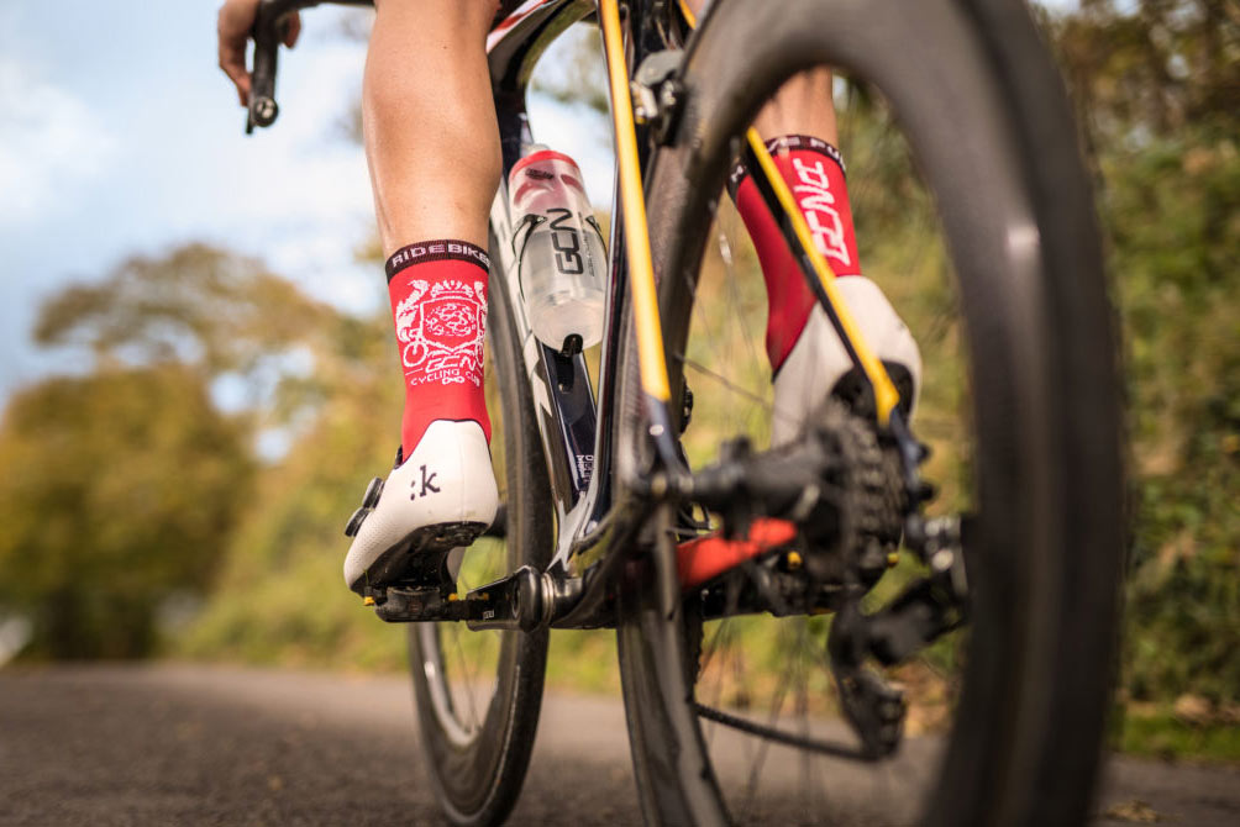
Now find how far the red frame accent located at (x=729, y=551) is from the black shoe sole located at (x=418, y=559). (Unit: inches) Format: JSON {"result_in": 13.1}
Set the gripper width for the red cycling sock located at (x=824, y=222): how wide is it? (Unit: inches) Format: JSON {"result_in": 3.1}
Estimate the actual length of the water bottle located at (x=558, y=249). (Unit: inches) Format: JSON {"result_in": 6.7}
How wide does the white cycling shoe located at (x=423, y=511) measure? (Unit: inches) Format: JSON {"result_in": 3.5}
how wide the water bottle located at (x=558, y=249) is? (Unit: inches) Format: JSON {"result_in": 2.8}
Which one is less deep in the scene, the red cycling sock located at (x=824, y=222) or the water bottle located at (x=558, y=249)? Format: JSON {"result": "red cycling sock"}
Give the depth of the red frame accent located at (x=729, y=551) relative to the camera. (Unit: inches) Format: JSON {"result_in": 40.8}
